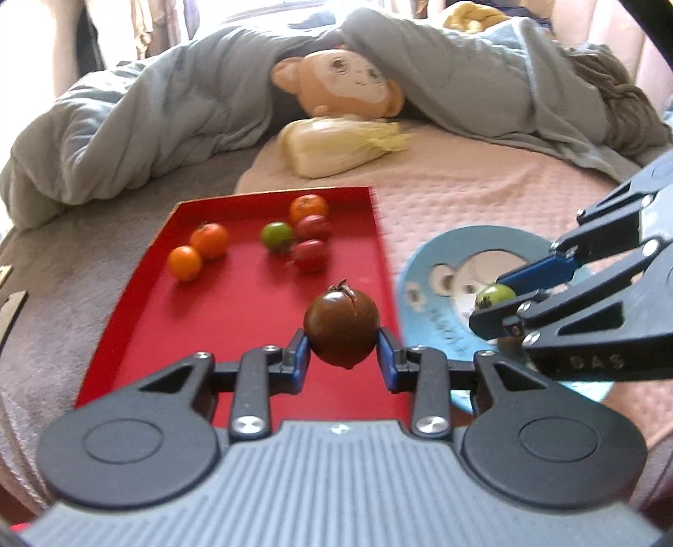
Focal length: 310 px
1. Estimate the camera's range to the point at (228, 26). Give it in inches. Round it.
Roughly 20 inches.
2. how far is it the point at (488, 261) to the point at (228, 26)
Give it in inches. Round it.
I'd say 26 inches.
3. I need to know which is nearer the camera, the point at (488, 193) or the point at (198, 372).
The point at (198, 372) is closest.
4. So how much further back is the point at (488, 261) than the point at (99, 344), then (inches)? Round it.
The point at (488, 261) is 3 inches farther back.
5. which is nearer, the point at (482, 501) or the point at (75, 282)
The point at (482, 501) is nearer.
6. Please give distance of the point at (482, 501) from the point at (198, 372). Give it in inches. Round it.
I get 3 inches.
